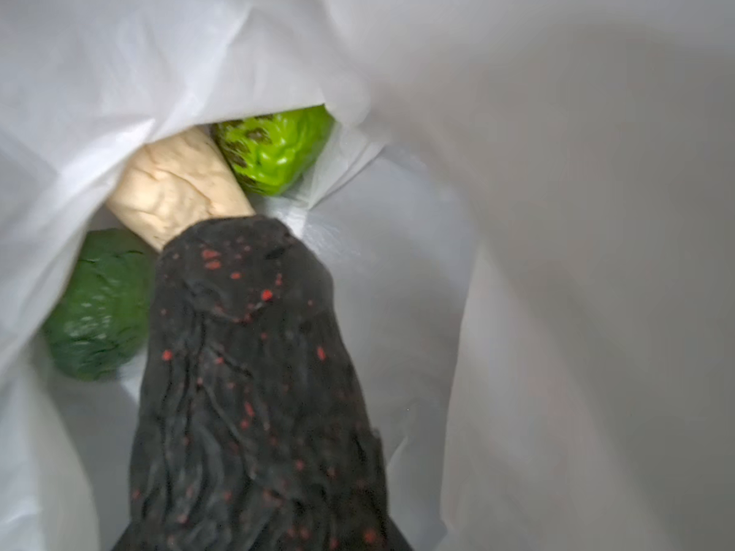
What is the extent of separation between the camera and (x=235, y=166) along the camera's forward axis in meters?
0.207

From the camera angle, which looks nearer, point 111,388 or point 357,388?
point 357,388

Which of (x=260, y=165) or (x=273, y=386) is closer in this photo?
(x=273, y=386)

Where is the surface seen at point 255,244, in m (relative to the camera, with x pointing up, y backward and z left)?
(0.006, -0.082, 0.023)

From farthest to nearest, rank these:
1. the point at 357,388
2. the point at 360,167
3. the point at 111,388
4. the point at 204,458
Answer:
the point at 360,167, the point at 111,388, the point at 357,388, the point at 204,458

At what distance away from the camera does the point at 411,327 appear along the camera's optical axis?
0.801 feet

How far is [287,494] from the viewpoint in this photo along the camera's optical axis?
0.064 m

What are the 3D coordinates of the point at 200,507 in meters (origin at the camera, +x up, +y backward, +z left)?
(-0.035, -0.061, 0.027)

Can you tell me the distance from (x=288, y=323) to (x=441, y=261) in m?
0.193

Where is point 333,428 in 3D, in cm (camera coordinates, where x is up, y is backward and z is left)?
(-2.6, -7.3, 0.7)

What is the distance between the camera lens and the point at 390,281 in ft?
0.815

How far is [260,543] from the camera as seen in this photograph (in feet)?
0.200

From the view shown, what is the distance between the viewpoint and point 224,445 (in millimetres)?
64

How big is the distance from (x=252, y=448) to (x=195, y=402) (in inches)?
0.48

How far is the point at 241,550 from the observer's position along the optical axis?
0.197ft

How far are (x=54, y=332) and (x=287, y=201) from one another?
0.142m

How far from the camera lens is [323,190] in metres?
0.255

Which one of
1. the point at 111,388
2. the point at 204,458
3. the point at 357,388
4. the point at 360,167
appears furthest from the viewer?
the point at 360,167

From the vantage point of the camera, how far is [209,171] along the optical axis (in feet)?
0.646

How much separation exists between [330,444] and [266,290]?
0.093 feet

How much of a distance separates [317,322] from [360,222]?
0.178 m

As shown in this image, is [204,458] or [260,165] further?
[260,165]
